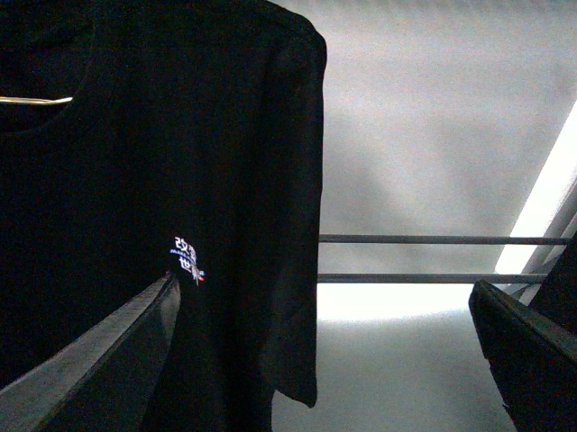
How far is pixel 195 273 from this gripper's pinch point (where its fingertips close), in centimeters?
24.0

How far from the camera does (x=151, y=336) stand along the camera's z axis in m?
0.083

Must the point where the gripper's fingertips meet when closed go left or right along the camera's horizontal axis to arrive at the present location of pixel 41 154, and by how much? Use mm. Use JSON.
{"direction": "left", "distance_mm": 157}

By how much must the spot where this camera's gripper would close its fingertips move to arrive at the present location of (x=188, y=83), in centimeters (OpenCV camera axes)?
(-8.0, -11.5, 15.0)

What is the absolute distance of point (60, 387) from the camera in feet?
0.198

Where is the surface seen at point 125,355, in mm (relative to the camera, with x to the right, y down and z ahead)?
(-33, 27, 73)

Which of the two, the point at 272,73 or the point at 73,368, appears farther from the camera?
the point at 272,73

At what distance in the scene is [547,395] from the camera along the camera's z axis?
7.4 cm

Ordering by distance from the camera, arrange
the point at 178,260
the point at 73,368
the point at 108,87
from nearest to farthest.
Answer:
1. the point at 73,368
2. the point at 108,87
3. the point at 178,260

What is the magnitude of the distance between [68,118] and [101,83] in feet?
0.092

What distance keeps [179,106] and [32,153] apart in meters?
0.094

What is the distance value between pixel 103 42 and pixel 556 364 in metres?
0.246

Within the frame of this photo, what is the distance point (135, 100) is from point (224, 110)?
2.70 inches

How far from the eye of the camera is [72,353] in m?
0.068

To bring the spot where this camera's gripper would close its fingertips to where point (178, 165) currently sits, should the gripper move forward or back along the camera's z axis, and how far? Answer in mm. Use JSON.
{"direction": "forward", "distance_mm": 164}

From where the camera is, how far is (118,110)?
22.4cm

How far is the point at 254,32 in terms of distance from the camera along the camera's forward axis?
266mm

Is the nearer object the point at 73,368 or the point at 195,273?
the point at 73,368

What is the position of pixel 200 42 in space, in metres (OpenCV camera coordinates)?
(-0.061, -0.125, 0.251)

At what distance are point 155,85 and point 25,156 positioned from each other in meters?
0.087

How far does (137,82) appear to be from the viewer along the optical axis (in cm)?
22.3

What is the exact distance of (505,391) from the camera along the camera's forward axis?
0.281 ft

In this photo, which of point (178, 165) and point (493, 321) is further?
point (178, 165)

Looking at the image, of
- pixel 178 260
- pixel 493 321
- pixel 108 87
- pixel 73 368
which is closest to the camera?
pixel 73 368

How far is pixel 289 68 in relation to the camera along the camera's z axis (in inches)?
10.64

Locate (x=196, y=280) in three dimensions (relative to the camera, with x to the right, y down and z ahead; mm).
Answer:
(-82, 54, 325)

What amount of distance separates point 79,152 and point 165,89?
2.66 inches
